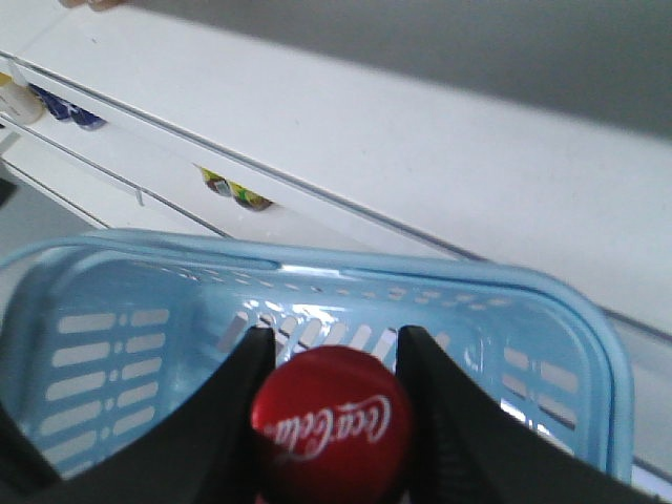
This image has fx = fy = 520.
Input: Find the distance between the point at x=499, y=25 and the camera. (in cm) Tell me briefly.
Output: That's 48.9 cm.
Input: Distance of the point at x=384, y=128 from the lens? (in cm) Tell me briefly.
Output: That's 45.0 cm.
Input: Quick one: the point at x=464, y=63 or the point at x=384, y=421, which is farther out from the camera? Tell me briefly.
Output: The point at x=464, y=63 is the farther one.
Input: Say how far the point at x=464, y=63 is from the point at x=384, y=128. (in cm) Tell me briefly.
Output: Looks like 10.0 cm.
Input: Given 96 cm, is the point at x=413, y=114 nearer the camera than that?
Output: Yes
